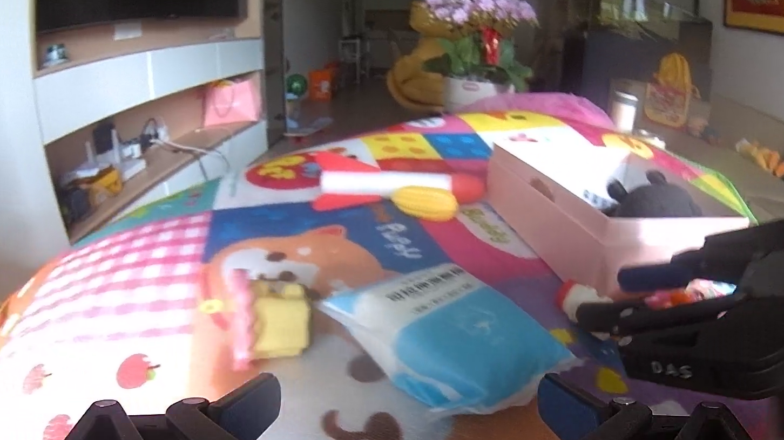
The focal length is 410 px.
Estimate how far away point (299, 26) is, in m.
3.393
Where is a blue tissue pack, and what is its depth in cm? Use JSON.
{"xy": [450, 327], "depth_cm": 18.4}
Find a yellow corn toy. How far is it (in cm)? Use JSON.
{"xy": [425, 203], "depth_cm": 37.1}
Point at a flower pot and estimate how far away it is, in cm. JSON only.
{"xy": [477, 79], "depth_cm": 124.3}
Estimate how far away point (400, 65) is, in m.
1.898
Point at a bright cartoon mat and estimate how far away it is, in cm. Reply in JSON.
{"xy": [153, 268], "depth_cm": 28.7}
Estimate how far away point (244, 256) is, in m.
0.314
